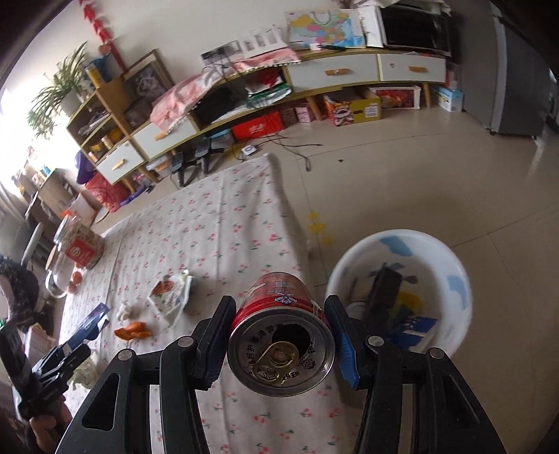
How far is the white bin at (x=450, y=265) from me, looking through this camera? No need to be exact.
21 cm
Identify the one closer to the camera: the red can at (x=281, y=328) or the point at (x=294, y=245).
The red can at (x=281, y=328)
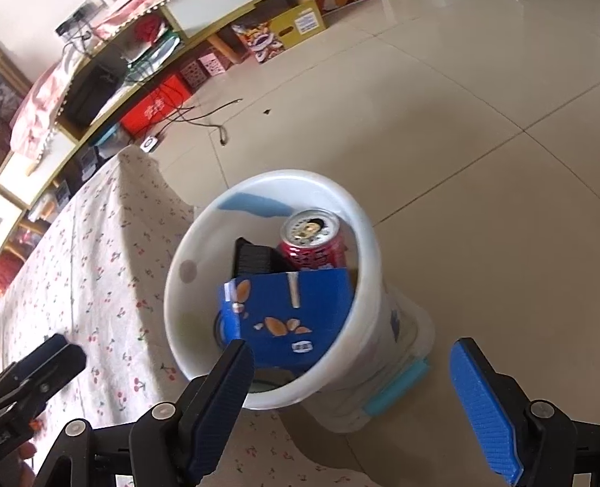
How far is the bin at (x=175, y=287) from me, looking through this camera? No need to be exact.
28 cm
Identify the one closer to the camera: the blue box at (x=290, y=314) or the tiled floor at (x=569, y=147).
The blue box
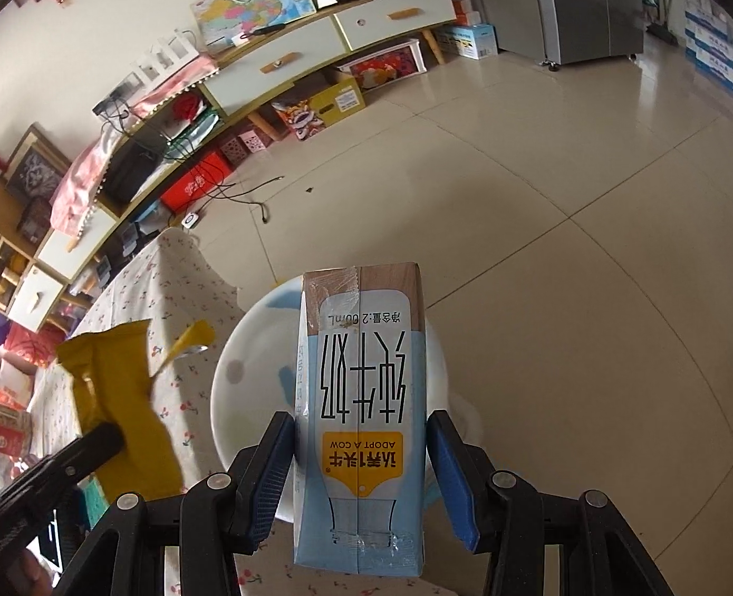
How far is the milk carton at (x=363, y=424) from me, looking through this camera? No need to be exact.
10 cm
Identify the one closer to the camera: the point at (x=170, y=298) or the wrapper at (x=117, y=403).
The wrapper at (x=117, y=403)
